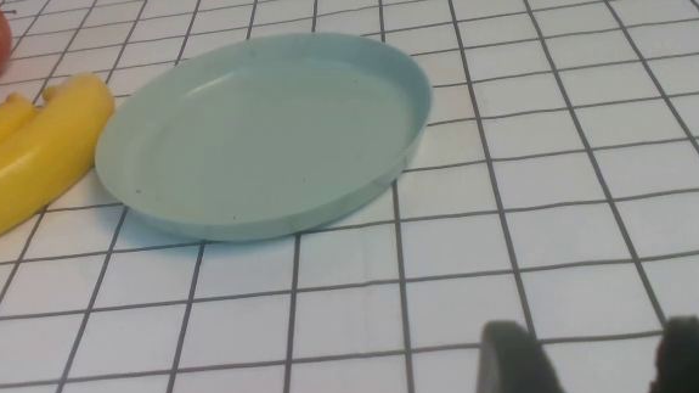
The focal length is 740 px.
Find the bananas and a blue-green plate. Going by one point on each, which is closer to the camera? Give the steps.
Bananas: pixel (5, 169), depth ≈ 39.8 cm
Blue-green plate: pixel (266, 133), depth ≈ 44.1 cm
Comparison: 39.8 < 44.1
Answer: bananas
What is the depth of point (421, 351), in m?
0.30
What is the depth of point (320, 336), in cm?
31.5
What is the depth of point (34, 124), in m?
0.42
